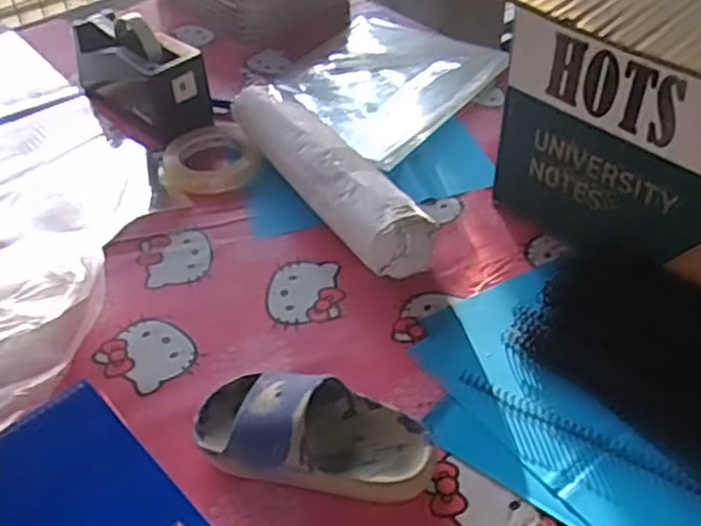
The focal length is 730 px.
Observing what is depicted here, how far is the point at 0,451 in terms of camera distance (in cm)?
50.6

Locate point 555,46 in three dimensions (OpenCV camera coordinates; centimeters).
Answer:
(17.1, -18.1, 61.8)

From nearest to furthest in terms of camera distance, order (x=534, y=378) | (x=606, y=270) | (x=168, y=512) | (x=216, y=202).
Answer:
(x=168, y=512) → (x=534, y=378) → (x=606, y=270) → (x=216, y=202)

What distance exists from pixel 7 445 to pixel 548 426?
0.40 meters

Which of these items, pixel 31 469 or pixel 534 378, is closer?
pixel 31 469

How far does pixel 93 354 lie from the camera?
0.64m

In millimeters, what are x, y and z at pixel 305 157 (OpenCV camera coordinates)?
(-46, -107, 739)

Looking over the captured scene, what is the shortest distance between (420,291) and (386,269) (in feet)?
0.18

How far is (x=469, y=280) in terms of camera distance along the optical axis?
2.286 feet

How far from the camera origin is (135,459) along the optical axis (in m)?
0.50

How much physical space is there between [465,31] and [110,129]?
1.704 feet

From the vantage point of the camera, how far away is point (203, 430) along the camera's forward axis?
0.56 meters

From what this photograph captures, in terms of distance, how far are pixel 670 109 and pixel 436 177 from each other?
29.5 centimetres

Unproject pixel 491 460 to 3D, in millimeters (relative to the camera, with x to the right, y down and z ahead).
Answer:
(104, 147, 547)

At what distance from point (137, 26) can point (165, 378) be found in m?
0.47

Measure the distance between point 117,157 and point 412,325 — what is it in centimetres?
45.4

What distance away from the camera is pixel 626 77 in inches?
22.79

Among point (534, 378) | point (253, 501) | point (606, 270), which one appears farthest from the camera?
point (606, 270)

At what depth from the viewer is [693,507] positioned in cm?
51.5

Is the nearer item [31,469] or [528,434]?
[31,469]

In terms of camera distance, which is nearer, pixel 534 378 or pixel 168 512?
pixel 168 512

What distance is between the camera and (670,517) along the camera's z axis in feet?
1.67

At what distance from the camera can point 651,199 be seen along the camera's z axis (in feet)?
2.02
